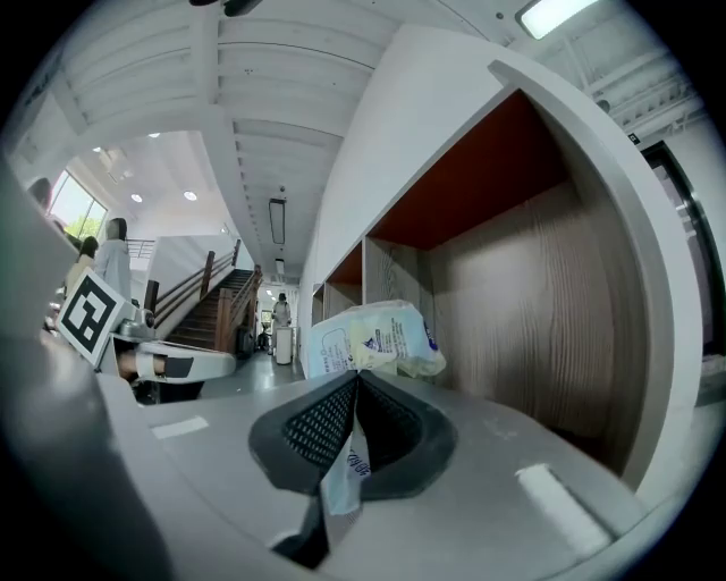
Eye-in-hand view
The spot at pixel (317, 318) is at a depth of 78.9 cm.
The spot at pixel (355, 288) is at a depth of 56.2 cm.
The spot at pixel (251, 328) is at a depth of 345.9 cm.
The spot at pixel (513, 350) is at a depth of 15.5 cm.
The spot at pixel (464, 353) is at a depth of 21.7 cm.
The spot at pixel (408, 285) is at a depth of 26.9 cm.
